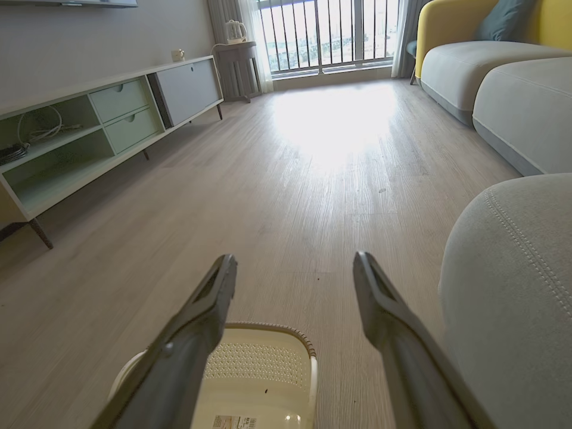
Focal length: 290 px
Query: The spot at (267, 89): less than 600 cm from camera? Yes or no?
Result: yes
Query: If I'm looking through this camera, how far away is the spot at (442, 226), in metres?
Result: 0.901 m
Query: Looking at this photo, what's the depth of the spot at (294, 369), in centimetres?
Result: 47.3 cm
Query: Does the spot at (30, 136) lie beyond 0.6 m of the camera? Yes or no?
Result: yes
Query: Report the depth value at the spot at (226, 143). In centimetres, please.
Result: 199.2 cm
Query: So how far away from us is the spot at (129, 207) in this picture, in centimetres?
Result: 137.5 cm
